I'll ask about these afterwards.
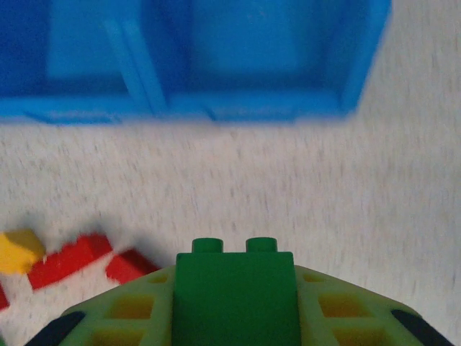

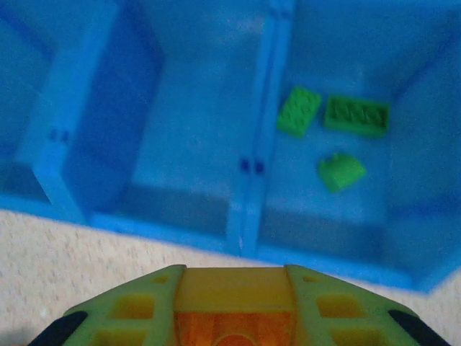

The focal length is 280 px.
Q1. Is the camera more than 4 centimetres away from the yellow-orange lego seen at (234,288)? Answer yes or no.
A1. Yes

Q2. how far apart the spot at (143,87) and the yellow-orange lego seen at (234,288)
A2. 28.8 centimetres

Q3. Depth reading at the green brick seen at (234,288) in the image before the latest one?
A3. 6.9 centimetres

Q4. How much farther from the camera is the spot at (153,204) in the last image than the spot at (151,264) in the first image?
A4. 4.9 centimetres

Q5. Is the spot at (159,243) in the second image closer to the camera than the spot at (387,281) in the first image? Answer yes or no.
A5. No

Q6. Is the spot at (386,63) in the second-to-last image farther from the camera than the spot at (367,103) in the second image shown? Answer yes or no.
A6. No

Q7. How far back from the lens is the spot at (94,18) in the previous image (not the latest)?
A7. 28.7 centimetres

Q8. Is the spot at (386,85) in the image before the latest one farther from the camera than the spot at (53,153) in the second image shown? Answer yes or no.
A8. Yes

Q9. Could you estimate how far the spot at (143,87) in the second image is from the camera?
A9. 31.3 centimetres

